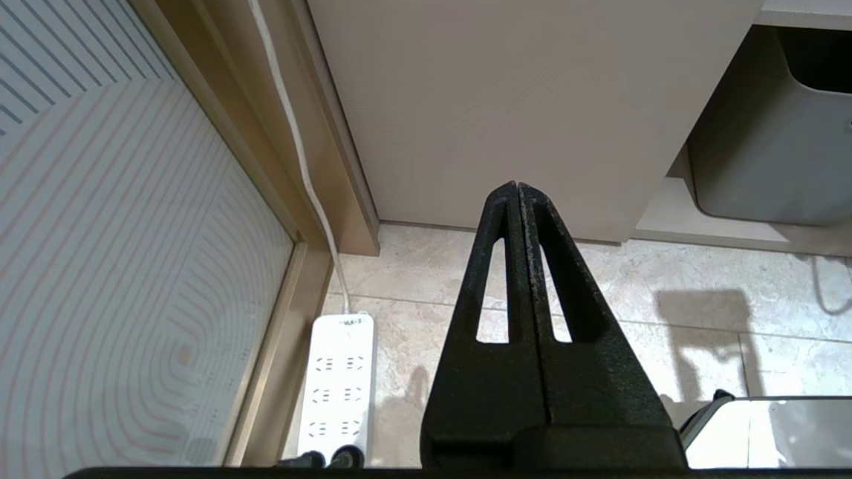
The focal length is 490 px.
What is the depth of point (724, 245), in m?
0.803
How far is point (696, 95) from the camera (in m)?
0.507
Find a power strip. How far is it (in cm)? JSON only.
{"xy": [342, 361], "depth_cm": 68.7}
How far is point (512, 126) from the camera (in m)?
0.578
